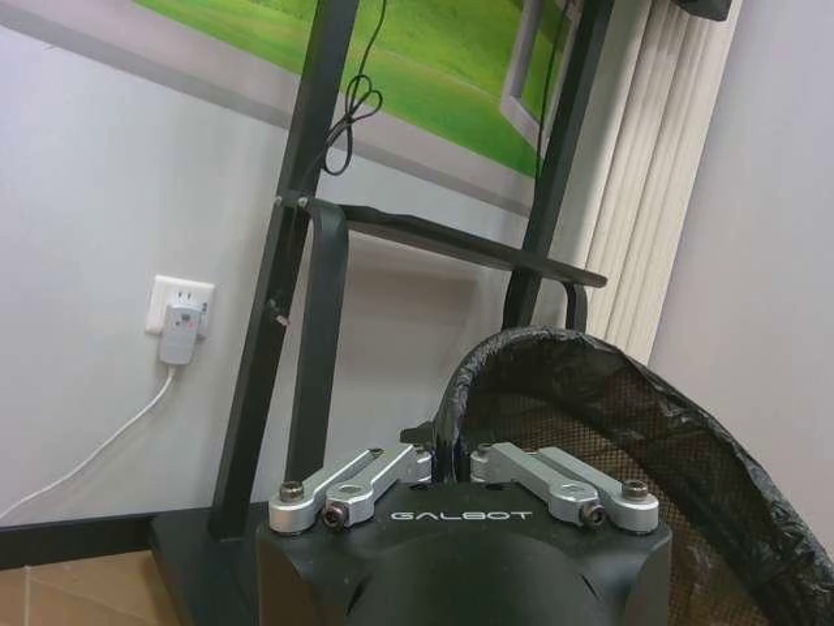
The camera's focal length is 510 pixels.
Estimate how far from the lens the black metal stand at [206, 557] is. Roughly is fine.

684 mm

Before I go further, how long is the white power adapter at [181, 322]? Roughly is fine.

87 mm

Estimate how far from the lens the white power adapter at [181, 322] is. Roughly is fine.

735 mm

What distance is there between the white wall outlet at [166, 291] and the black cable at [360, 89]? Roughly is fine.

447 mm

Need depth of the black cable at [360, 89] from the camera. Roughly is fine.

848 mm

